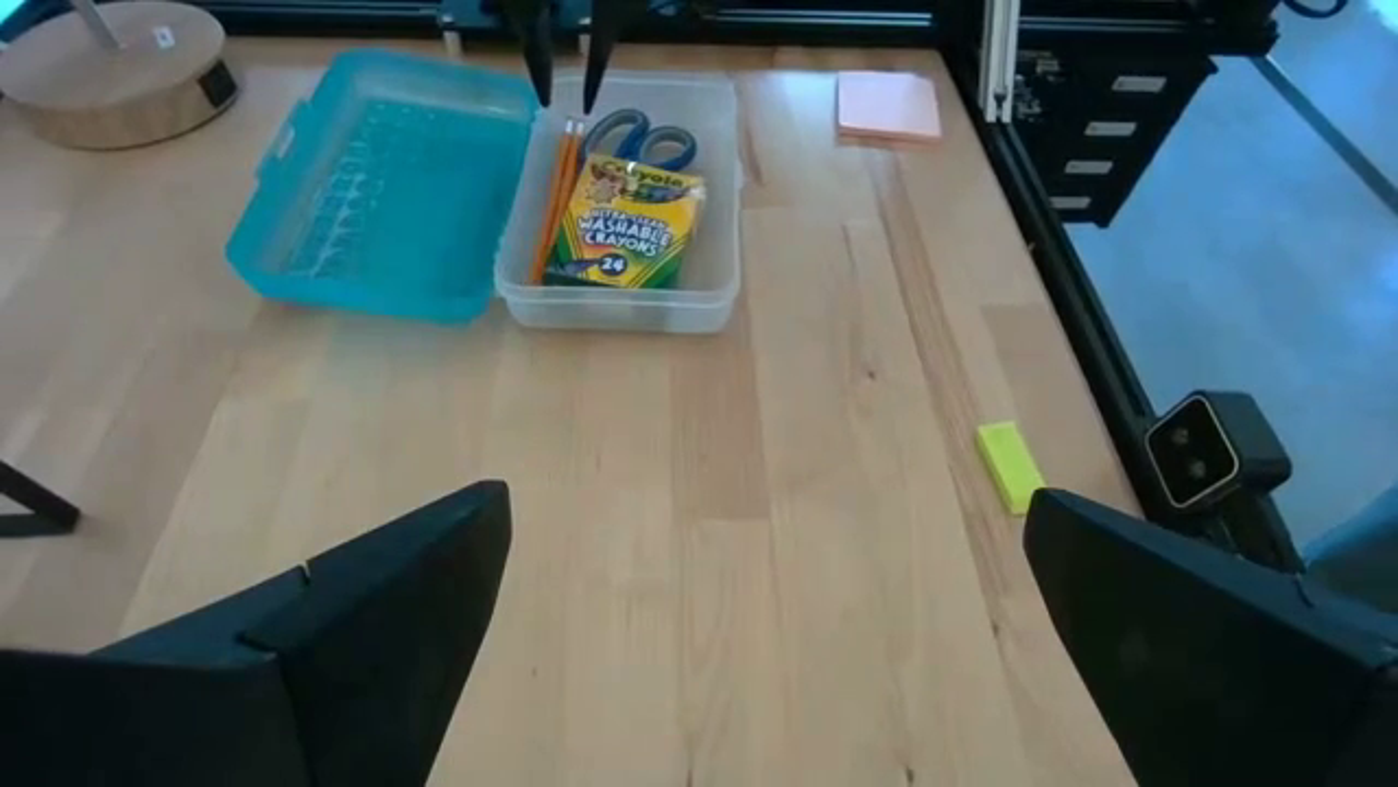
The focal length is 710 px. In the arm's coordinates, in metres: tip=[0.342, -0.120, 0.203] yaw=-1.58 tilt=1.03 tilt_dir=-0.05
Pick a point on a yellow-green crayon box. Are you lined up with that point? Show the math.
Yellow-green crayon box: at (634, 208)
Spot straight below the gripper: below the image
Offset right in the image ≈ -0.042 m
Offset up in the image ≈ 0.289 m
Image right, in the arm's axes = (cos(yaw), sin(yaw)) = (cos(-1.58), sin(-1.58)) = (-0.009, -1.000)
Image up, in the arm's axes = (-sin(yaw), cos(yaw)) = (1.000, -0.009)
Move = offset right × image right + offset up × image up = -0.042 × (-0.009, -1.000) + 0.289 × (1.000, -0.009) = (0.289, 0.039) m
Goal = tip + move = (0.342, -0.120) + (0.289, 0.039) = (0.631, -0.081) m
Length of the move = √(0.289² + 0.039²) = 0.292 m
Lined up (within 0.02 m)? 0.292 ≥ 0.02, so no
